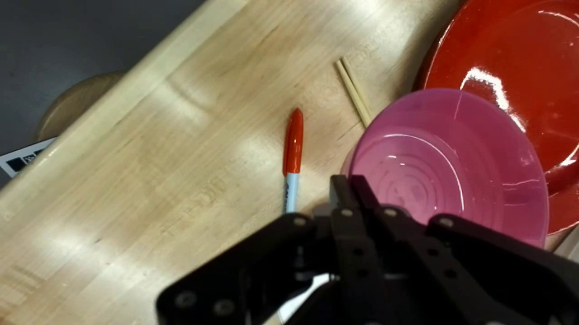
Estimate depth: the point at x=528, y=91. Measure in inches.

That's 11.8 inches.

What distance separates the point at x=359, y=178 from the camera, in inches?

Around 6.4 inches.

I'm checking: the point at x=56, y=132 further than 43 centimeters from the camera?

yes

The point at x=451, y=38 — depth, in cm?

It's 26.4 centimeters away.

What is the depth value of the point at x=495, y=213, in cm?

It's 20.2 centimeters away.

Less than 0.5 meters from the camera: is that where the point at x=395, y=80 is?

yes

